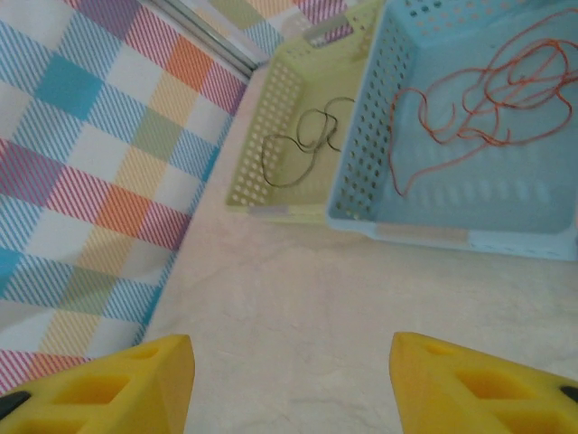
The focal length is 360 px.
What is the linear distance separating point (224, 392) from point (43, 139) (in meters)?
0.528

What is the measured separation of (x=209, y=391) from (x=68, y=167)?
0.472 metres

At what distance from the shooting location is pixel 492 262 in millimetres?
316

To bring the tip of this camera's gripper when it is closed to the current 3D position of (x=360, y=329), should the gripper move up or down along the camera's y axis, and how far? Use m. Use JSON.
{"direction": "down", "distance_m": 0.086}

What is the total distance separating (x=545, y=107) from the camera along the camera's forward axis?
328mm

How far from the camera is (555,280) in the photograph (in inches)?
11.00

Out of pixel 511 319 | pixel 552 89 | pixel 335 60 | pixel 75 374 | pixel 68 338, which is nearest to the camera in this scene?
pixel 75 374

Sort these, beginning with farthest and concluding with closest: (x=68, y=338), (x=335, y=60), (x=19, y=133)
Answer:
(x=68, y=338)
(x=19, y=133)
(x=335, y=60)

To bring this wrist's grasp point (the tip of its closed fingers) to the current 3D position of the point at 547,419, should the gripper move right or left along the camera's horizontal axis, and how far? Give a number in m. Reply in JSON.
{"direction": "right", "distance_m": 0.042}

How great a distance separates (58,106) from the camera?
2.060ft

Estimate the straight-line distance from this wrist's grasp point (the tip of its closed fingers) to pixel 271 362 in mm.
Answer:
396

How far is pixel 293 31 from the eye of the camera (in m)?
0.667

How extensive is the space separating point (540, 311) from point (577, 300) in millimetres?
25

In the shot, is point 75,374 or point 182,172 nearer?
point 75,374

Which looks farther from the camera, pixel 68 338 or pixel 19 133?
pixel 68 338

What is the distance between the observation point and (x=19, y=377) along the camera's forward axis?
64.8 centimetres

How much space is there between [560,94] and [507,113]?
0.141 feet

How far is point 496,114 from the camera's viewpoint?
358 millimetres

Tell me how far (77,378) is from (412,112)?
1.460 feet

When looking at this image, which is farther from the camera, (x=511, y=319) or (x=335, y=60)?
(x=335, y=60)

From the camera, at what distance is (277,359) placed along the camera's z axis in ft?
1.487

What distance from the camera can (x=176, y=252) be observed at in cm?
81.2

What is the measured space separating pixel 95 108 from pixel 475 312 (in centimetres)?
69.9

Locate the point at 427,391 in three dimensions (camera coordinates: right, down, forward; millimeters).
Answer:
(28, 34, 70)

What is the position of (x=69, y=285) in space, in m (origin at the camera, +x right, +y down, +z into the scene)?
(-0.416, 0.129, 0.678)

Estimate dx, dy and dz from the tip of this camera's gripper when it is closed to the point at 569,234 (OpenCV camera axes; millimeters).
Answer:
(173, -25, 123)

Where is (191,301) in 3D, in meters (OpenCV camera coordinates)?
(-0.169, 0.151, 0.645)
